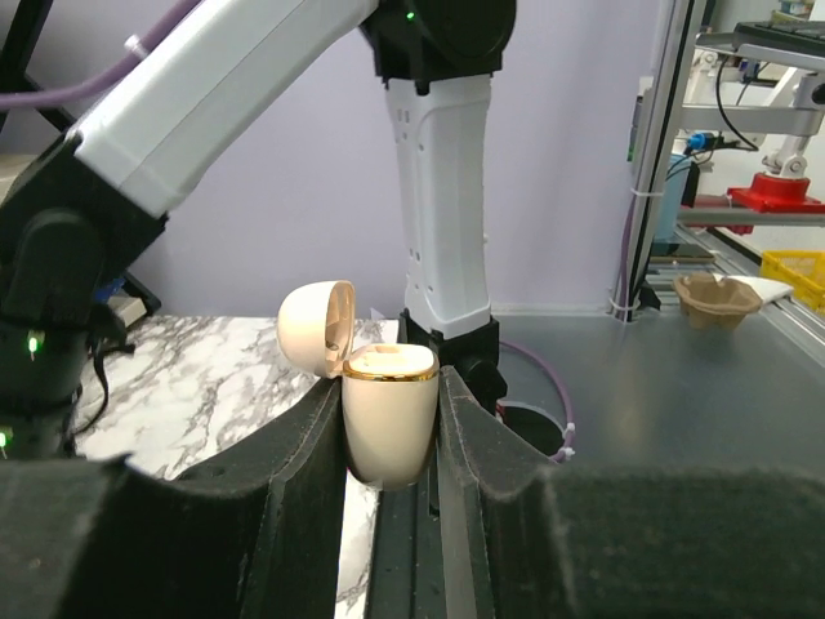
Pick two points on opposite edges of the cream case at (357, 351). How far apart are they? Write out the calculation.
True size ≈ 5.4 cm
Endpoints: (318, 283), (424, 467)
Size in the image = √((424 - 318)² + (467 - 283)²) = 212 px
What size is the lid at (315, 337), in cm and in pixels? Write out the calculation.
True size ≈ 2.3 cm
Endpoints: (315, 284), (315, 374)
Size in the image = 374 - 284 = 90 px
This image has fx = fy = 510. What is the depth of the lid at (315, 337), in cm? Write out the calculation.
Distance = focal length · true size / size in the image = 510 · 2.3 / 90 = 13.0 cm
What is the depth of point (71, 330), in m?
0.267
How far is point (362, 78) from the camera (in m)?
0.638
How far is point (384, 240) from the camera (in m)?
0.739
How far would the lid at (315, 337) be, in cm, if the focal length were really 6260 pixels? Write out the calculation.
Distance = focal length · true size / size in the image = 6260 · 2.3 / 90 = 160.0 cm
